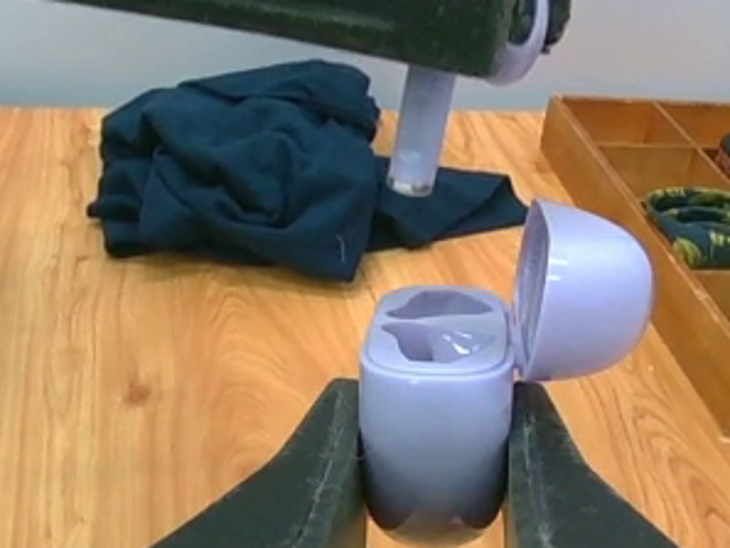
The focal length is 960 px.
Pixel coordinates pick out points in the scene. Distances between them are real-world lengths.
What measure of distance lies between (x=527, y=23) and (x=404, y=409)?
4.9 cm

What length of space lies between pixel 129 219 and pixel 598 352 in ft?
1.70

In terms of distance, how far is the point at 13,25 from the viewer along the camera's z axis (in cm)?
75.9

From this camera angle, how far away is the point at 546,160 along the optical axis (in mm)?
762

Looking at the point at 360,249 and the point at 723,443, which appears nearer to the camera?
the point at 723,443

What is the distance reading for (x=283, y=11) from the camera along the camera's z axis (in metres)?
0.11

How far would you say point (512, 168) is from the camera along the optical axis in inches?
29.29

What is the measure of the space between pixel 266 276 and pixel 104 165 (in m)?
0.16

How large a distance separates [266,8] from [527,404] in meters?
0.06

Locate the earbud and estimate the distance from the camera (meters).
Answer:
(421, 131), 0.125 meters

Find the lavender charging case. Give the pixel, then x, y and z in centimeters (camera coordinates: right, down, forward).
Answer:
(436, 409), at (0.9, 1.6, 11.7)

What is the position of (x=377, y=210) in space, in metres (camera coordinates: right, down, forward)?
(0.009, -0.041, 0.615)

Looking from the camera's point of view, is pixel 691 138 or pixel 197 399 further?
pixel 691 138

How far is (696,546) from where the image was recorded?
427 mm

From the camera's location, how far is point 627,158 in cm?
69.0

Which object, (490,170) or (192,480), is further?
(490,170)

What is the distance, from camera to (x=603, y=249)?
12.0cm

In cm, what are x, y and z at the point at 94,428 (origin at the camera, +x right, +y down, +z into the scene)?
(-12.6, 7.3, 46.8)

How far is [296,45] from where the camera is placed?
79.5cm
